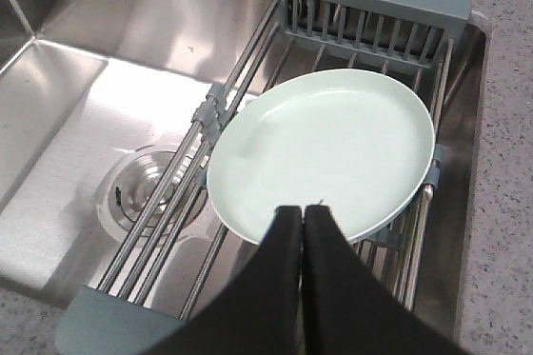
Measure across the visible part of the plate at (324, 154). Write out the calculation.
Real span ≈ 17.5 cm
Endpoints: (211, 156), (432, 154)
Span in pixels = √((432 − 211)² + (156 − 154)²) = 221 px
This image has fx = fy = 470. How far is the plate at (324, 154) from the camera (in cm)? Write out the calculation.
Depth = focal length × real span / span in pixels = 470 × 17.5 / 221 = 37.2 cm
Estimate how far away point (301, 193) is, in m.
0.37
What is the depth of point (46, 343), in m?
0.27
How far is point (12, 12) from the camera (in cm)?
61.7
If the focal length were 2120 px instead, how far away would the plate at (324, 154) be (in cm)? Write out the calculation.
Depth = focal length × real span / span in pixels = 2120 × 17.5 / 221 = 167.9 cm
